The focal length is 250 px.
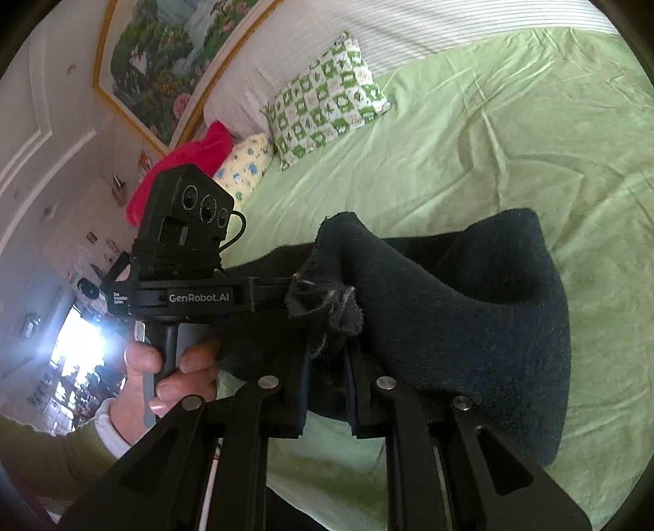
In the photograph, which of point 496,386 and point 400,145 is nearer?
point 496,386

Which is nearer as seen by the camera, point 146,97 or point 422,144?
point 422,144

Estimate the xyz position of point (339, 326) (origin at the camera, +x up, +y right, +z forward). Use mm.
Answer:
(-26, 7, 111)

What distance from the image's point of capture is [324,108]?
47.4 cm

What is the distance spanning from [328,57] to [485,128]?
419 millimetres

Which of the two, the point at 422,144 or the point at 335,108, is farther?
the point at 335,108

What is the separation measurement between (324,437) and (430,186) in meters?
0.246

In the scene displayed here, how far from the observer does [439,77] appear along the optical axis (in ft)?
1.111

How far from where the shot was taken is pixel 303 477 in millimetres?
130

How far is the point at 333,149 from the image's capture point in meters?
0.489

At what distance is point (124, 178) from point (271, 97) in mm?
2193

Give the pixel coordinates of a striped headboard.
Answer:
(408,32)

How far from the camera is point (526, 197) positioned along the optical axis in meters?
0.129

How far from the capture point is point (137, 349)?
0.398ft

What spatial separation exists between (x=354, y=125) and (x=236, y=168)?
0.377 metres

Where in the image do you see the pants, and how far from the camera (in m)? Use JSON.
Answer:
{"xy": [469, 322], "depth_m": 0.083}

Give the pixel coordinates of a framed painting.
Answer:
(171, 53)

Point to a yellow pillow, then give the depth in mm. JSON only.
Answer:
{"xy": [245, 163], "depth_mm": 679}

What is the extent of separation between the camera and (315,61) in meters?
0.449

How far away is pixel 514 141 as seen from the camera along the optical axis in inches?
6.53

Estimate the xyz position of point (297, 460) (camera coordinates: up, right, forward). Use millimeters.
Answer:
(-141, -20, 144)

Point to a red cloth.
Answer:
(191, 163)

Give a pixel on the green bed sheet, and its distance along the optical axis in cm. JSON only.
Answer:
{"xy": [510, 143], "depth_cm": 16.8}
